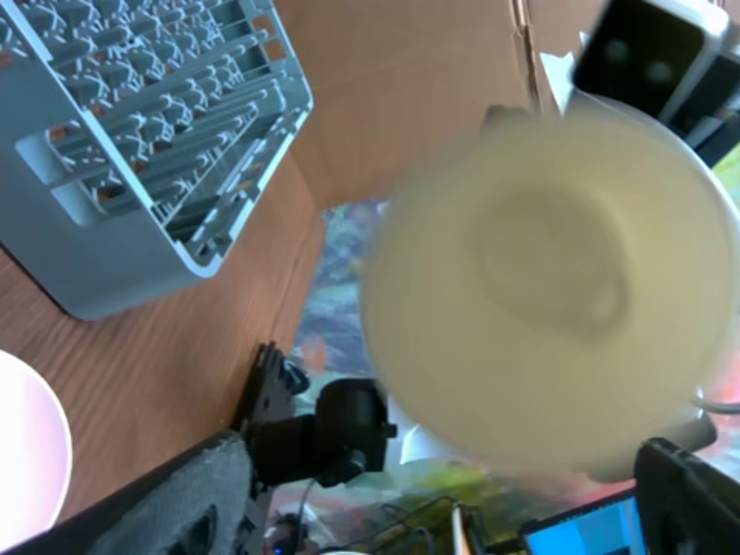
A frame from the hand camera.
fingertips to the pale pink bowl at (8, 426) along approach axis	5.5 inches
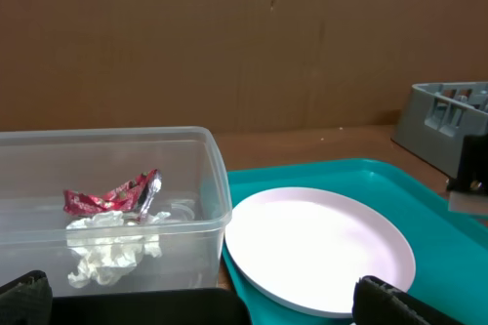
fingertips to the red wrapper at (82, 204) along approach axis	8.9 inches
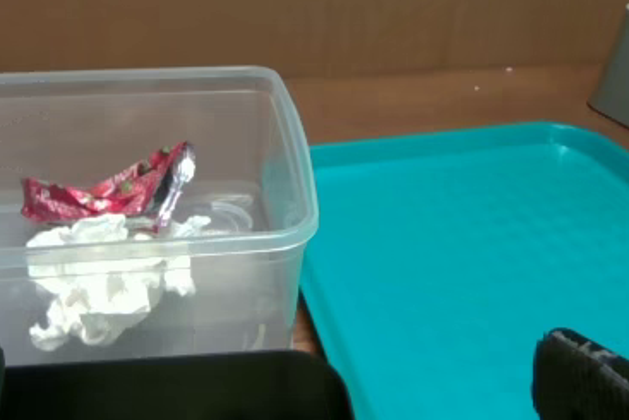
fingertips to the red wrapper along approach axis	8.3 inches
